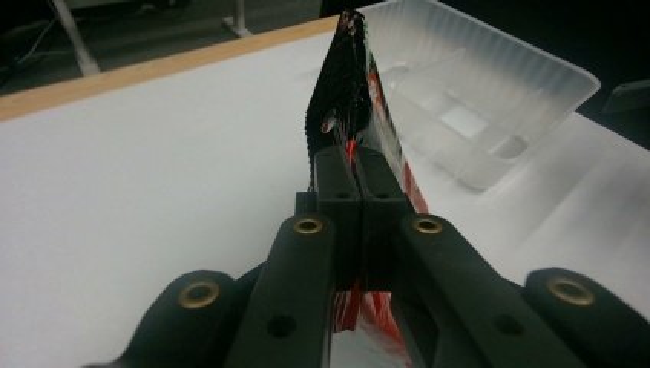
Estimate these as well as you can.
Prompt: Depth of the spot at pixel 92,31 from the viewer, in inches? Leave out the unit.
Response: 66.8

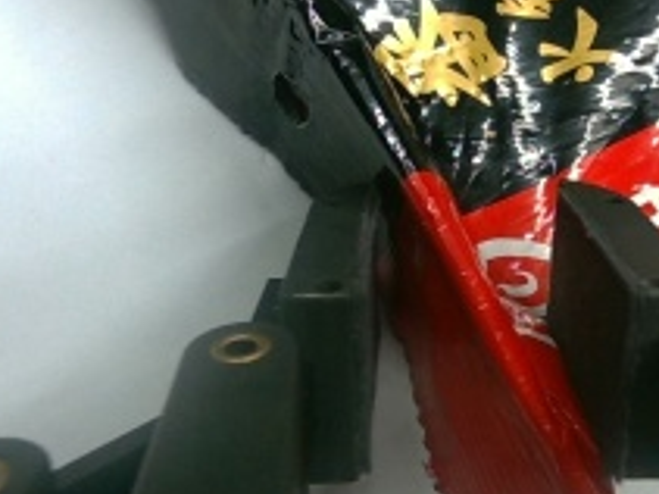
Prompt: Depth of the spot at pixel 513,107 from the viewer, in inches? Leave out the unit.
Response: 4.6

